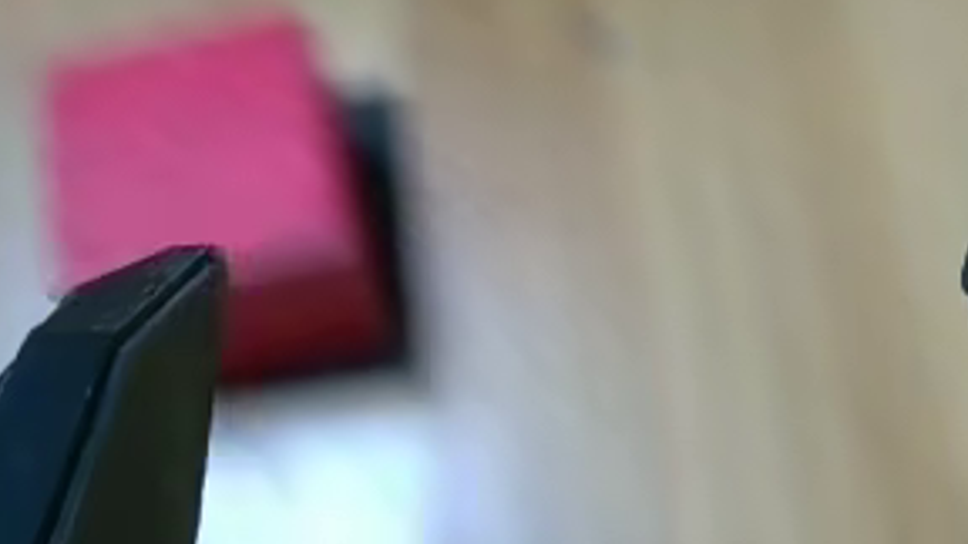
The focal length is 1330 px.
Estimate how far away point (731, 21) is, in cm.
23.2
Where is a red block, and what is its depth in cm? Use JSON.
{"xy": [189, 139], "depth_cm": 18.6}
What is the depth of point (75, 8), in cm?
24.5
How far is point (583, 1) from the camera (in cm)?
23.6
